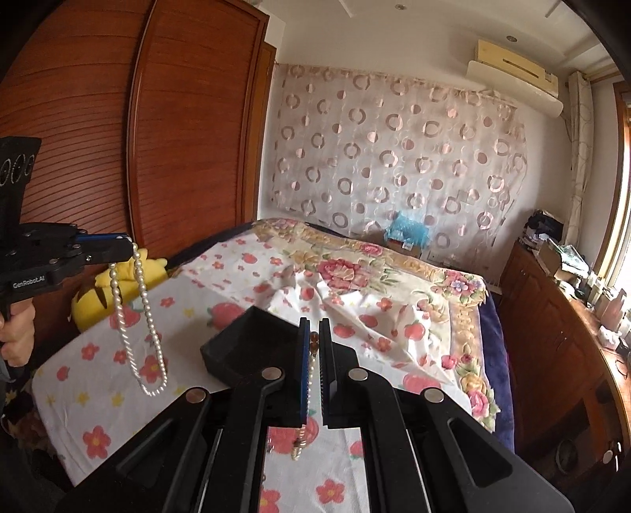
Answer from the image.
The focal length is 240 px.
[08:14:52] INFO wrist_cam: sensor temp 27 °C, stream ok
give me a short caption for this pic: grippers holding bead strands over a floral bed
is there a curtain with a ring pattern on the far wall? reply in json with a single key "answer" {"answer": "yes"}
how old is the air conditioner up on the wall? i can't tell its age from a photo.
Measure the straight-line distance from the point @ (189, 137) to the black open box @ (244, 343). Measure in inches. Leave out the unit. 38
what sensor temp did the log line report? the log reported a sensor temp of 27 °C.
